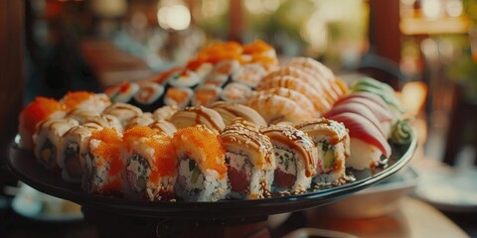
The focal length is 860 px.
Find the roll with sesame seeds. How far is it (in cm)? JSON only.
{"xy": [248, 162], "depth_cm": 59.7}
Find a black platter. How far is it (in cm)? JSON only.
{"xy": [203, 208], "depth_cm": 56.1}
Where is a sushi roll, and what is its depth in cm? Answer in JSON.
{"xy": [200, 165], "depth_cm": 58.4}
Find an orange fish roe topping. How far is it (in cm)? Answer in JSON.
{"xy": [204, 145], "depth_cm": 58.4}
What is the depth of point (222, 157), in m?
0.591
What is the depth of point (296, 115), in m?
0.711
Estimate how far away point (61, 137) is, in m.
0.674
